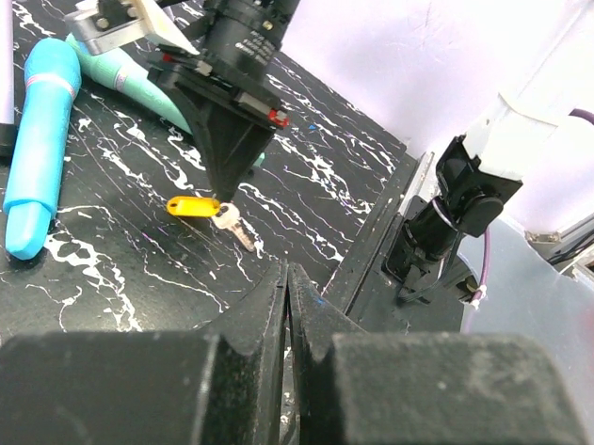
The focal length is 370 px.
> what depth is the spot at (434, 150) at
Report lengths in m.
0.719 m
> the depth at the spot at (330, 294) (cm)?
37.0 cm
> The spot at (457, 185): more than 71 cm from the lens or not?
No
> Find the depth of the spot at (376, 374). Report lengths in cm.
3.2 cm
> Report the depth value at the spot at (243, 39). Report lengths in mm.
268 mm
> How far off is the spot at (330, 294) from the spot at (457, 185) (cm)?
18.5 cm
